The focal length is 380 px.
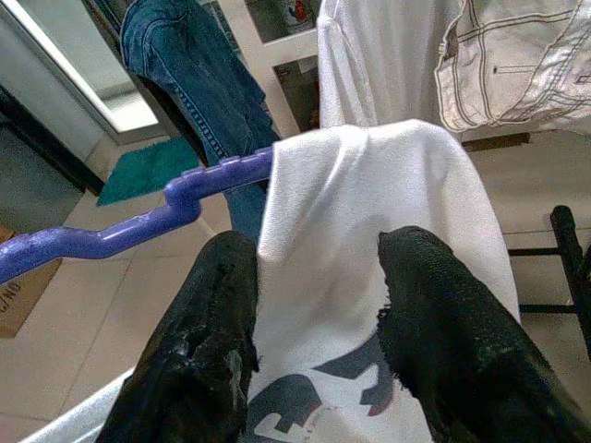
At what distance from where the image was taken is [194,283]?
0.234ft

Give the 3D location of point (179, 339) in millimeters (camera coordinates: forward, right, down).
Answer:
(60, -19, 20)

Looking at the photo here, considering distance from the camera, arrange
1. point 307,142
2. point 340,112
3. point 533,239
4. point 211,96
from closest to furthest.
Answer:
point 307,142
point 340,112
point 211,96
point 533,239

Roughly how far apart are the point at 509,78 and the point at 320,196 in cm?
52.5

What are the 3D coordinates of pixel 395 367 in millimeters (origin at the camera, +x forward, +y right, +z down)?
(82, 22, 34)

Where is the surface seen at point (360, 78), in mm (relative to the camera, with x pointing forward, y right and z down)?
(341, 59, -128)

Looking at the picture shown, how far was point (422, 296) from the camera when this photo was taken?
7.1 cm

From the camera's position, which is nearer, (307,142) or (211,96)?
(307,142)

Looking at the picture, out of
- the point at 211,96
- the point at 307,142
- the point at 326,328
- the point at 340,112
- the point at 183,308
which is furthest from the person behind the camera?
the point at 211,96

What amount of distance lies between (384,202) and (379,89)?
303 millimetres

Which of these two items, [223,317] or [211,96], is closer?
[223,317]

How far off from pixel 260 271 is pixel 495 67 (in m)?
0.548

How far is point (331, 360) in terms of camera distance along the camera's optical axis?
0.489ft

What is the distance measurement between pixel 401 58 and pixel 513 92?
0.706ft

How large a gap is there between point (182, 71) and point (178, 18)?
0.063 m

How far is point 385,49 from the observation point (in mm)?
371

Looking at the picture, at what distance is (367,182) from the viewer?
11.3cm

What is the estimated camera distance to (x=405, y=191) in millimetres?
119

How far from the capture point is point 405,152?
11.4 centimetres

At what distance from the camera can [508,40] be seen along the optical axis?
0.484 m

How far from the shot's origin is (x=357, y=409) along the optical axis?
0.158 meters

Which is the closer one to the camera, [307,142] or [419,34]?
[307,142]

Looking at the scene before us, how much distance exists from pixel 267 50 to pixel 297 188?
918mm
